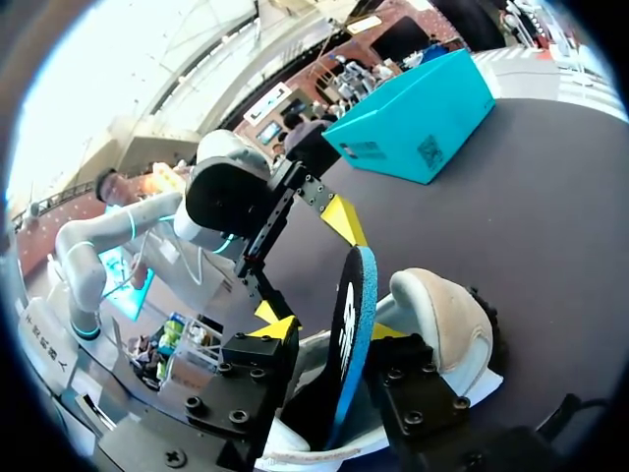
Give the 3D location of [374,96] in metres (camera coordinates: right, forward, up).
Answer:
(0.149, 0.531, 0.463)

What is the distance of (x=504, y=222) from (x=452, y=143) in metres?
0.19

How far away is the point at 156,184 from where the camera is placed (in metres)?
3.49

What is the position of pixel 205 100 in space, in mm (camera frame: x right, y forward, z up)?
(-3843, 4522, 4439)

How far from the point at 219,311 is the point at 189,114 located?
6.77 meters

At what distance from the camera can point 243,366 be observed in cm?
6.9

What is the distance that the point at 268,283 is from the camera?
195mm

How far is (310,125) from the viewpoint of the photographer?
165.3 centimetres

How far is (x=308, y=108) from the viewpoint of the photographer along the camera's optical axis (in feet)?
19.34

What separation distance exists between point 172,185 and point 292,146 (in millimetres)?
4010

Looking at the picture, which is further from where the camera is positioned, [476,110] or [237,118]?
[237,118]

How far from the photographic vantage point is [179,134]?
15.275ft

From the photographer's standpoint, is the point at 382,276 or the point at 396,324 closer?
the point at 396,324

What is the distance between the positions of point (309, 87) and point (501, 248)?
24.681 feet

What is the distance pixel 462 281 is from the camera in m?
0.17

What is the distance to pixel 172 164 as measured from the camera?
522.5 cm

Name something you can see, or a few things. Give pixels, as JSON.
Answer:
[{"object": "insole", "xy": [346, 338]}]

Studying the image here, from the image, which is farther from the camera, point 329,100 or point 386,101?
point 329,100
